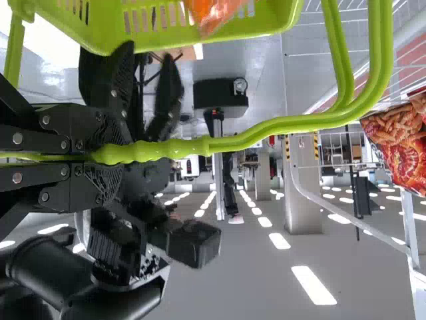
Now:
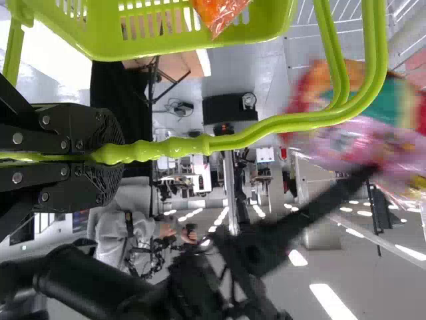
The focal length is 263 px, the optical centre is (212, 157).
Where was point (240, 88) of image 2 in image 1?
[231, 72]
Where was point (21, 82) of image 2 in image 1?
[3, 57]
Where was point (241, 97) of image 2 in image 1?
[232, 82]
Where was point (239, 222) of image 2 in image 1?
[227, 206]
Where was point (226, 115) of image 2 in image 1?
[217, 100]
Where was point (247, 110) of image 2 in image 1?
[238, 95]
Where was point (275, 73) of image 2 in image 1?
[268, 58]
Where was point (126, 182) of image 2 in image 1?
hidden
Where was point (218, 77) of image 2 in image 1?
[210, 60]
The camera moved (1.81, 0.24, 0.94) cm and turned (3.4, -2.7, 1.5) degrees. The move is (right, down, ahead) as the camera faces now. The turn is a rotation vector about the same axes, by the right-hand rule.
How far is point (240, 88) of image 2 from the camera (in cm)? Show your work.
In image 1: (231, 72)
Lens distortion: small
With the camera's turn undone = (231, 72) rotated by (-3.4, 2.7, -1.5) degrees = (241, 88)
Disparity in x = 241 - 240 = 1 px, too small to triangulate
Estimated depth ~ 264.9 cm
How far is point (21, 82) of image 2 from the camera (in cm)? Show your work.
In image 1: (3, 57)
Lens distortion: small
With the camera's turn undone = (3, 57) rotated by (-3.4, 2.7, -1.5) degrees = (24, 83)
Disparity in x = 24 - 21 = 3 px, too small to triangulate
Estimated depth ~ 227.3 cm
